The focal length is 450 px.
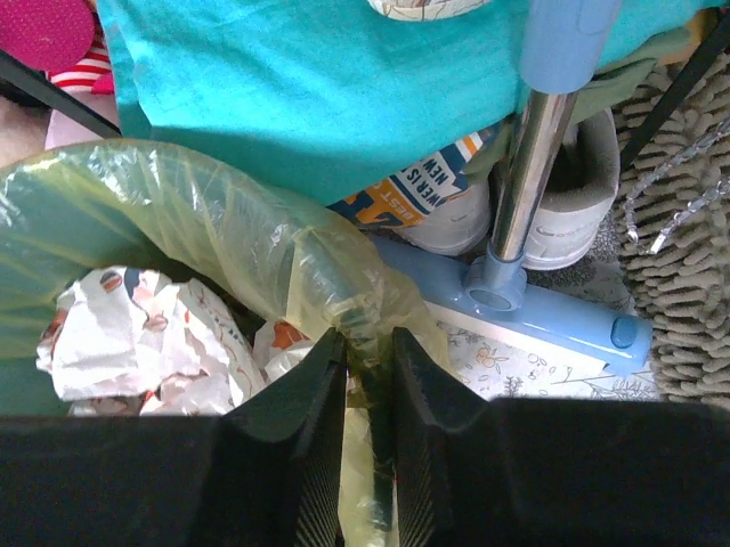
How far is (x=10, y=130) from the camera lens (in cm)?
43.7

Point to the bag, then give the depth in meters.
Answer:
(205, 217), 0.180 meters

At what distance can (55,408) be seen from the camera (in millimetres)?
237

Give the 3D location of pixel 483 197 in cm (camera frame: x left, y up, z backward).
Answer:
(-7.4, 5.3, -28.3)

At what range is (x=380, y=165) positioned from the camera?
17.7 centimetres

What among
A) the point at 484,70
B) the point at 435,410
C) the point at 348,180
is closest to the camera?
the point at 435,410

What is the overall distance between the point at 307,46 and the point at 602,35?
0.331ft

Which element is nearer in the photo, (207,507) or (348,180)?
(207,507)

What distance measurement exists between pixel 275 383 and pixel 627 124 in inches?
13.15

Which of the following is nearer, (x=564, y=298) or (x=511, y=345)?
(x=564, y=298)

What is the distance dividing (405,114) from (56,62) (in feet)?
1.205

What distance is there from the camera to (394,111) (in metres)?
0.164

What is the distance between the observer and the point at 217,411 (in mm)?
187

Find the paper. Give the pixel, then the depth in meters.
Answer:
(126, 342), 0.201 meters

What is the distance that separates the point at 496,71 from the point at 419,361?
11.0cm

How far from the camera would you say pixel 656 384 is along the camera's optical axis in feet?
1.149

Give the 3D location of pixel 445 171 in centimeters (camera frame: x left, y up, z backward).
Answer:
(-3.2, 4.4, -18.2)

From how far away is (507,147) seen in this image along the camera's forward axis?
7.40 inches

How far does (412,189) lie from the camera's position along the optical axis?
19.0cm
